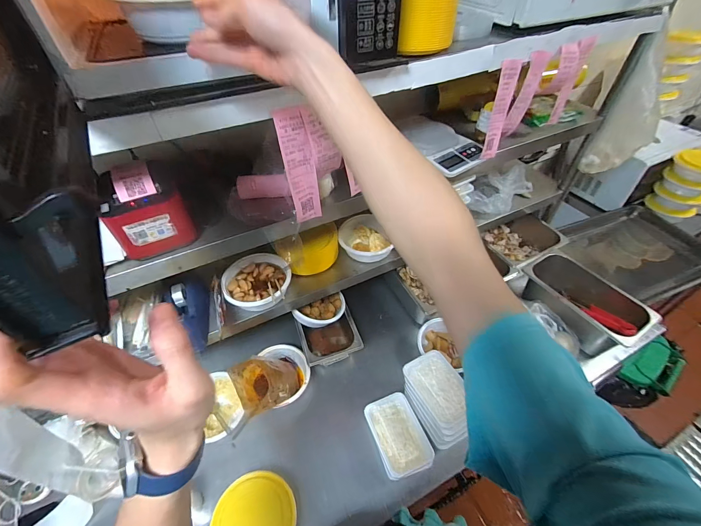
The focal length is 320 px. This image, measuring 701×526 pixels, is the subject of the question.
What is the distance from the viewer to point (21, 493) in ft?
2.319

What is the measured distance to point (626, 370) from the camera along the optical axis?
1.275 meters

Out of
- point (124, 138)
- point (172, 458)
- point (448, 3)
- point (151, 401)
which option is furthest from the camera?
point (448, 3)

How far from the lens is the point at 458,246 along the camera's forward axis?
0.969ft

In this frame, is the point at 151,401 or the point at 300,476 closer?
the point at 151,401

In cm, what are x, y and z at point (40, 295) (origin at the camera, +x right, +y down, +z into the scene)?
(-13.6, 1.4, 13.9)

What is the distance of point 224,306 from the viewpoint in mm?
731

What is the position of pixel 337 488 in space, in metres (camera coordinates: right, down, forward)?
(-0.032, 0.552, 0.774)

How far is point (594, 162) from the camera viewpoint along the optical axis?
96.0cm

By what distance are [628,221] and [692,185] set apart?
22.8 centimetres

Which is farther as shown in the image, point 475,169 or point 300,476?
point 475,169

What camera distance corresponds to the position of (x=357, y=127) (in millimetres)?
300

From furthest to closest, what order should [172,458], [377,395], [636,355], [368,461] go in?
[636,355]
[377,395]
[368,461]
[172,458]

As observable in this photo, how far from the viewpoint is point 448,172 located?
69.9cm

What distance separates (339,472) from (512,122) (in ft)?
3.100

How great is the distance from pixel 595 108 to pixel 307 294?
996 millimetres

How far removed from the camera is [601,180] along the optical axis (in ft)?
4.345

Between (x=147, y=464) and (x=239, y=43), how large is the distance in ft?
1.362

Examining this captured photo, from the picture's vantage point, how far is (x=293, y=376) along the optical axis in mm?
879

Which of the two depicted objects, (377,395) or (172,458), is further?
(377,395)

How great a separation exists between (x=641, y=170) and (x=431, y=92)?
2.886ft

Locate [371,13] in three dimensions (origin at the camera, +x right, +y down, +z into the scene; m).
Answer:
(0.028, -0.335, 0.425)

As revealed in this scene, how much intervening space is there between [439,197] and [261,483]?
2.340 ft
